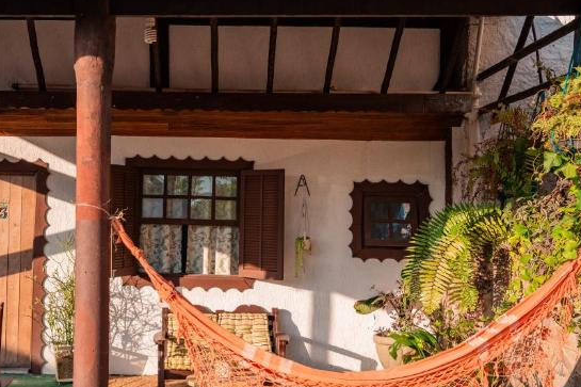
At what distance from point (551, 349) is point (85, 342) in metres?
2.71

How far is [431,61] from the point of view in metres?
6.18

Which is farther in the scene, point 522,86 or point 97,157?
point 522,86

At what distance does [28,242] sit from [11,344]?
106 centimetres

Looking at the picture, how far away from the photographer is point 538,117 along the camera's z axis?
3918mm

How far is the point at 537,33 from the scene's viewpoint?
22.0 feet

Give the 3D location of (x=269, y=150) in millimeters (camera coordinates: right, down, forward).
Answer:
(-223, -418, 6345)

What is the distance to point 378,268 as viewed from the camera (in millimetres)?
6388

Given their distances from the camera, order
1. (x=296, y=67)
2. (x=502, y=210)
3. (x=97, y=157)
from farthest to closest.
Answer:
(x=296, y=67)
(x=502, y=210)
(x=97, y=157)

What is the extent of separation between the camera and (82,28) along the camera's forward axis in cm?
319

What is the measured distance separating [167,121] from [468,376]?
373cm

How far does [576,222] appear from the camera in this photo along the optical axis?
3679 mm

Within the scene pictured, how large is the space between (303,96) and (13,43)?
273 centimetres

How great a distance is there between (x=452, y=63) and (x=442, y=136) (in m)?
0.98

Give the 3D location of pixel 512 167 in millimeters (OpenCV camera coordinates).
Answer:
(1504, -171, 4670)

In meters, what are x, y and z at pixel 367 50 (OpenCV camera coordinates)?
(0.69, -1.32, 6.10)

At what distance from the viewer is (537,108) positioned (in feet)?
13.8

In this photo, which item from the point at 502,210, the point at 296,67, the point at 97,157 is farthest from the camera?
the point at 296,67

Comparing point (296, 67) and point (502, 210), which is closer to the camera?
point (502, 210)

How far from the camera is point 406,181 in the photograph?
21.2 feet

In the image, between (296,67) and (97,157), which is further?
(296,67)

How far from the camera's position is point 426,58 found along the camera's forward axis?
6164mm

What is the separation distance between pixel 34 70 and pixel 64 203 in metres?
1.31
